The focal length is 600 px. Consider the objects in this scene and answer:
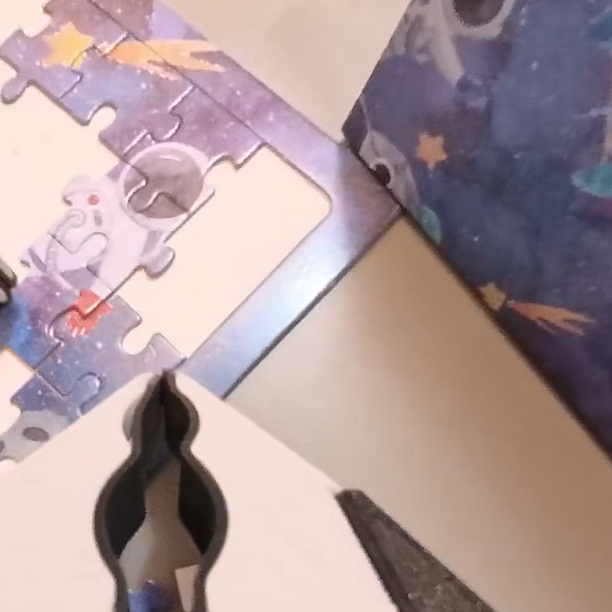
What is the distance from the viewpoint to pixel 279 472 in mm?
97

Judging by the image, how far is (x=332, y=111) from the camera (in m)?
0.20

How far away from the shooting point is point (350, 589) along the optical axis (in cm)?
7.6

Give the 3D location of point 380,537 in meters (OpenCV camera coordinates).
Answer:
(0.010, 0.034, 0.086)

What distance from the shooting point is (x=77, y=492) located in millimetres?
85

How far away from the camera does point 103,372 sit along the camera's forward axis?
15.5 cm

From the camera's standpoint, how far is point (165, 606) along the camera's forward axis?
136 millimetres

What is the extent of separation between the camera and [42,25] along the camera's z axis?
0.638 ft

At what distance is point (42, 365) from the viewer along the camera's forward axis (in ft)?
0.50

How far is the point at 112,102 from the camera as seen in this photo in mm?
188
